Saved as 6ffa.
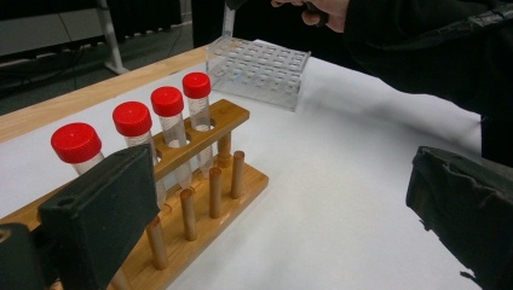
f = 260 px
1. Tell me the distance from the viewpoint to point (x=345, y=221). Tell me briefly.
26.9 cm from the camera.
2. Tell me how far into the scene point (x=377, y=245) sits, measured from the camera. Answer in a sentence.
It's about 25.1 cm away.
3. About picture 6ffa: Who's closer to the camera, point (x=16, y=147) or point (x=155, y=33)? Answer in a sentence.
Point (x=16, y=147) is in front.
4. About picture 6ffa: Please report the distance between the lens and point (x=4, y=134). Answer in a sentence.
The camera is 34.7 cm from point (x=4, y=134).
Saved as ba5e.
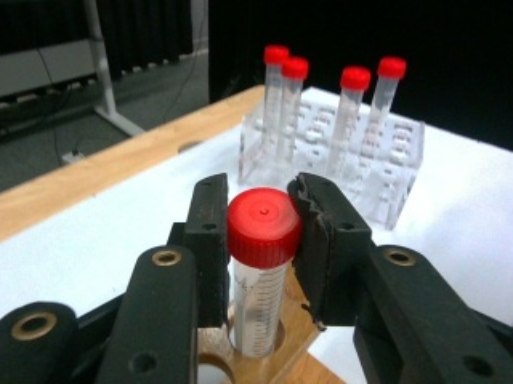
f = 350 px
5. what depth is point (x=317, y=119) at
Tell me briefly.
Around 34.0 cm.
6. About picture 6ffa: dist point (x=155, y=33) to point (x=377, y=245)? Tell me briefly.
approx 261.8 cm
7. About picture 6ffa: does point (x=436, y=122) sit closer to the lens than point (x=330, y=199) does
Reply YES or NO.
NO
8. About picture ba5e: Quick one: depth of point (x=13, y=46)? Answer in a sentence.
I'd say 159.2 cm.
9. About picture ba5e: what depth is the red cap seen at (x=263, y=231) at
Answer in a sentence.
The camera is 8.0 cm from the red cap seen at (x=263, y=231).
